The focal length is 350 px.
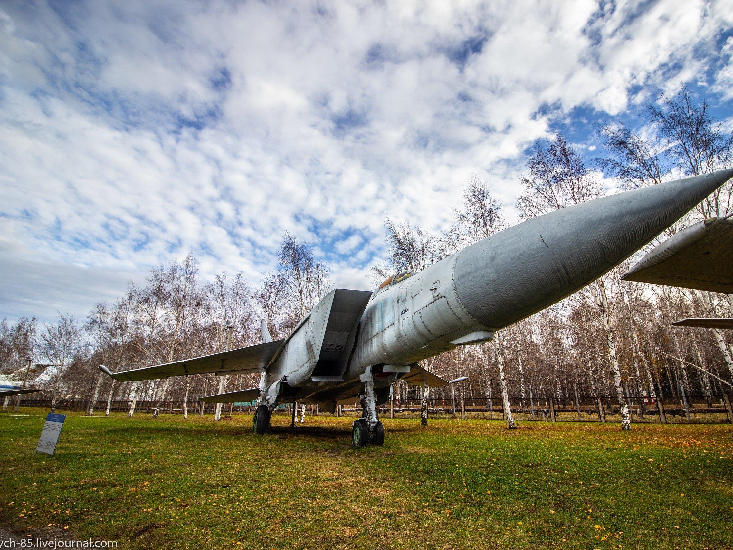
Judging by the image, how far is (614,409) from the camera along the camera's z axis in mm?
21219

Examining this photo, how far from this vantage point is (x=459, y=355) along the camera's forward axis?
946 inches

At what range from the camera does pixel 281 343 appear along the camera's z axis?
984 cm

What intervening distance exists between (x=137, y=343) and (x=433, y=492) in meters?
21.4

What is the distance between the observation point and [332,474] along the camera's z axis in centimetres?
473

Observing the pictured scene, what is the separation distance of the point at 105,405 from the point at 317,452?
43.8 metres

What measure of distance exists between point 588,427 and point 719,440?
16.7 feet

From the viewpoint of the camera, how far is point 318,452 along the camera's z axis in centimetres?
661

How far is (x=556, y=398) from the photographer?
19.8 m

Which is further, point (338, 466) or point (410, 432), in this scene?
point (410, 432)

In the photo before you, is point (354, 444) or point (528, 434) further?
point (528, 434)

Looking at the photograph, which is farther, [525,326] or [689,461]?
[525,326]

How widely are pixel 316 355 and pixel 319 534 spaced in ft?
13.9

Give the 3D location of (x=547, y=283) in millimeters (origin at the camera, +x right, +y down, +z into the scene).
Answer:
(1664, 82, 3167)

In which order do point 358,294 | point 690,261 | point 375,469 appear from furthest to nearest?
point 358,294
point 375,469
point 690,261

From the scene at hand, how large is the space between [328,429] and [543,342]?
1027 inches

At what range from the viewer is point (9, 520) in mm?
2957

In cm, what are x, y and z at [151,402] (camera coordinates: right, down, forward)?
(-2060, 1233, 3515)

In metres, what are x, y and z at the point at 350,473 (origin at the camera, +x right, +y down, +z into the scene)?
(-0.21, 2.67, 4.77)

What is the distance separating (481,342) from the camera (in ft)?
13.2

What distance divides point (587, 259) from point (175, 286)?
921 inches

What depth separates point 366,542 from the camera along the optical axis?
260cm

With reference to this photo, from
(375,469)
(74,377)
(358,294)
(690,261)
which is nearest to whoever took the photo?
(690,261)
